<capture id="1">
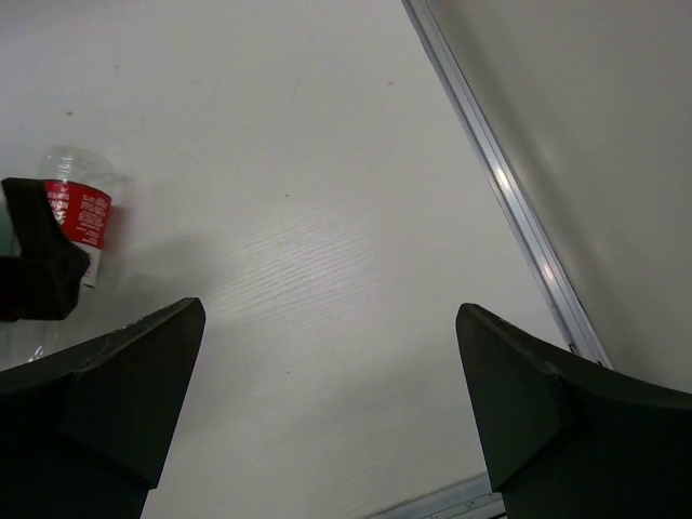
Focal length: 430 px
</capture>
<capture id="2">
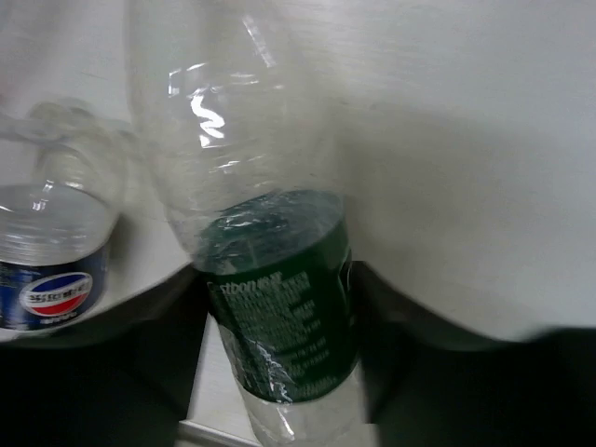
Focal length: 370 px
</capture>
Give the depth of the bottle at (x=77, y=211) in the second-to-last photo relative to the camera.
37.9 centimetres

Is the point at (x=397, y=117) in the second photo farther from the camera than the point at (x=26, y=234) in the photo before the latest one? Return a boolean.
false

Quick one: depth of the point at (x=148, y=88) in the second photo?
15.6 centimetres

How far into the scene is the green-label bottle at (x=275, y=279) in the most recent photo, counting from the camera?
10.3 centimetres

